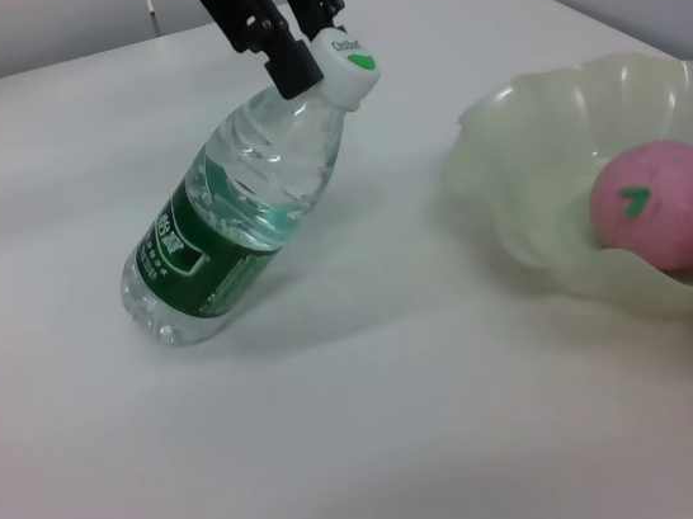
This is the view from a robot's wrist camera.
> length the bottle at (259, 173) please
178 mm
